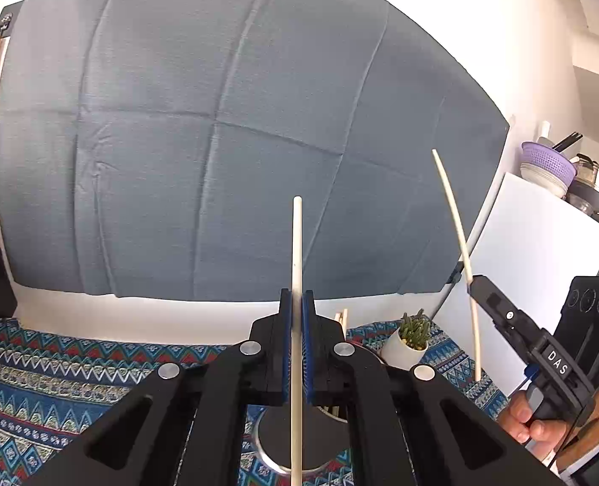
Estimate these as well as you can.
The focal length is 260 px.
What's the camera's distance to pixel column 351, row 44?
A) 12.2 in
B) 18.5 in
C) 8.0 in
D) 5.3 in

A)

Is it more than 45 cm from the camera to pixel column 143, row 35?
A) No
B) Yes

A)

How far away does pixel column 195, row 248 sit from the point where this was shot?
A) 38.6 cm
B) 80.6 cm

A)

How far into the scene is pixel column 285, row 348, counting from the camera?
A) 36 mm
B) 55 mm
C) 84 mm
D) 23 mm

C)

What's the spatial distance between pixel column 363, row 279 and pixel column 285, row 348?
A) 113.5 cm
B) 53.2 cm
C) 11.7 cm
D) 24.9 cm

B)

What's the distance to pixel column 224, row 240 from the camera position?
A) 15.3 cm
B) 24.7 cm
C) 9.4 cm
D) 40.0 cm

D)

